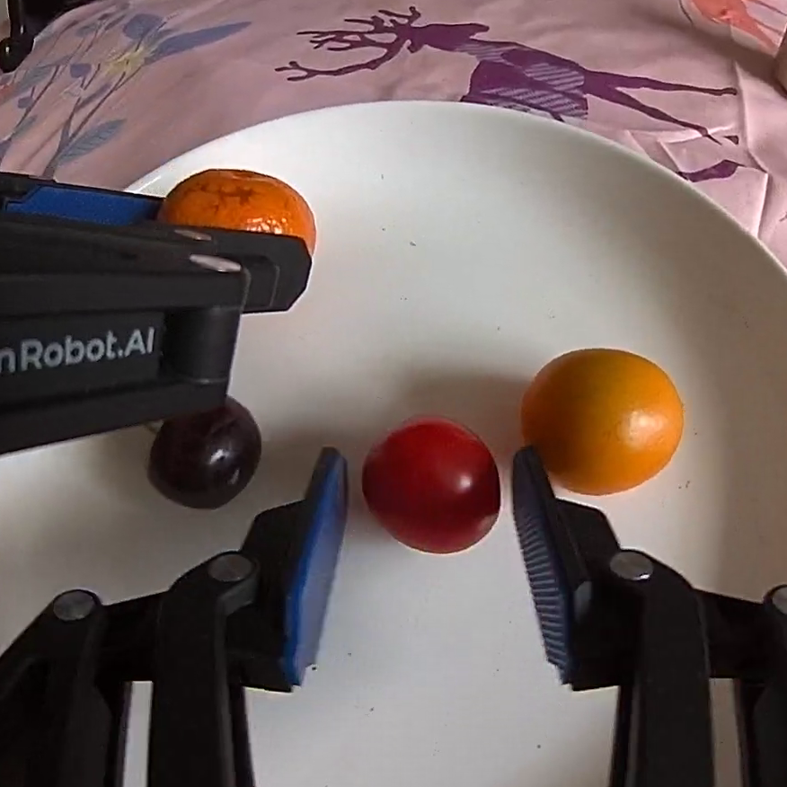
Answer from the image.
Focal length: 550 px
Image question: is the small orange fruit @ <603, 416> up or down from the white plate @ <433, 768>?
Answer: up
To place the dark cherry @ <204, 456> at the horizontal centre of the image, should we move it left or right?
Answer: right
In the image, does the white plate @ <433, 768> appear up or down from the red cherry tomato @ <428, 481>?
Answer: down
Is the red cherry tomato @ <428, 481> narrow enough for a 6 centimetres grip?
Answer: yes
